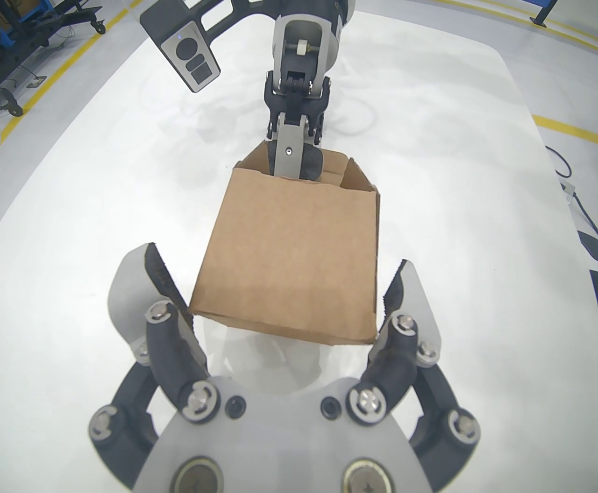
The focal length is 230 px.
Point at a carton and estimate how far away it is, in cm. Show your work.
Position in the image: (290, 252)
Edges: (214, 225), (377, 256)
Size in the image = √((377 - 214)² + (256 - 225)²) = 166 px
Physical size ≈ 8.5 cm
Depth = focal length × physical size / size in the image = 230 × 8.5 / 166 = 11.8 cm
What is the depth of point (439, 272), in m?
0.19
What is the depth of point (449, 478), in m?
0.05
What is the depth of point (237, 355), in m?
0.16
